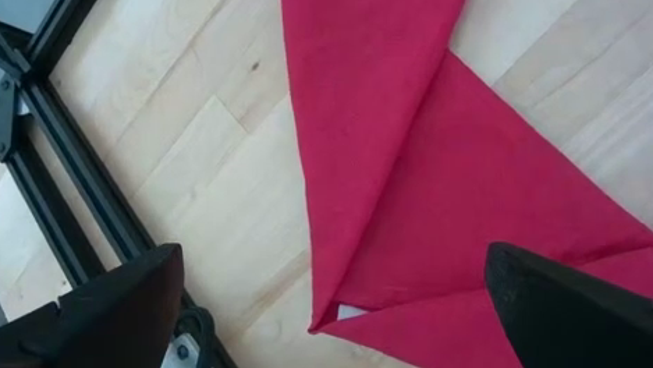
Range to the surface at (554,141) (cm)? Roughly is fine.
about 24 centimetres

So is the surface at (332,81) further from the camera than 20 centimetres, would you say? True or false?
true

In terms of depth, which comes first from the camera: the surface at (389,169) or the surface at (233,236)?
the surface at (389,169)

